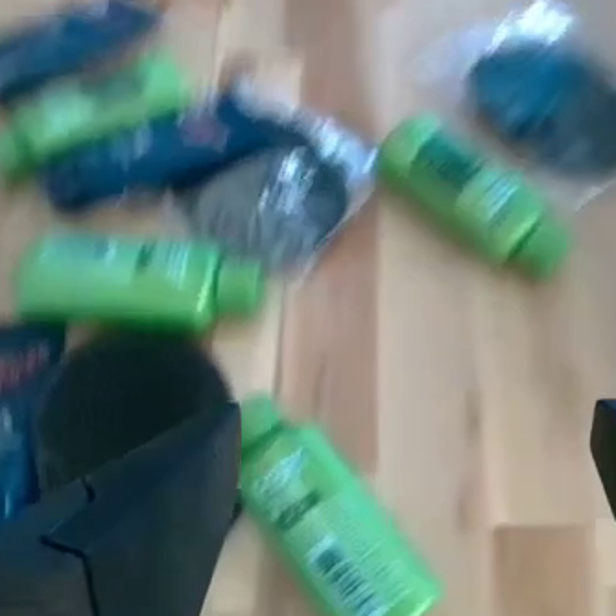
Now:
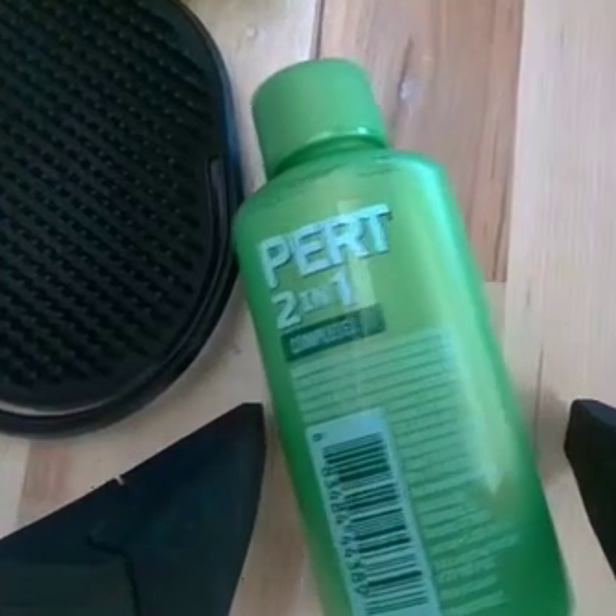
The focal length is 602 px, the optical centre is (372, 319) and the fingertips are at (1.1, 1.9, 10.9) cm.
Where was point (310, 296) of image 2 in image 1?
[280, 495]
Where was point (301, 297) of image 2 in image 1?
[276, 497]
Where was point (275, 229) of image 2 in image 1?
[258, 470]
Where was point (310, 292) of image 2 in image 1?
[280, 494]
